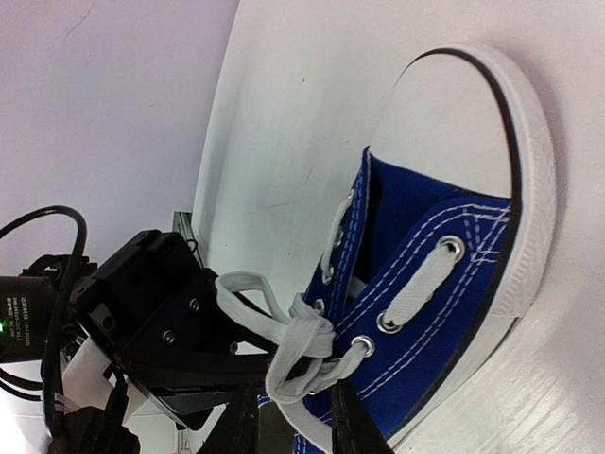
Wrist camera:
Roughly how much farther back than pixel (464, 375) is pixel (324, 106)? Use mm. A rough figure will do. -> 127 mm
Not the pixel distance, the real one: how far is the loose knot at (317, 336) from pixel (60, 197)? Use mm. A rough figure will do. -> 622 mm
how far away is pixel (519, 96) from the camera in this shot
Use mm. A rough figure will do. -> 81 mm
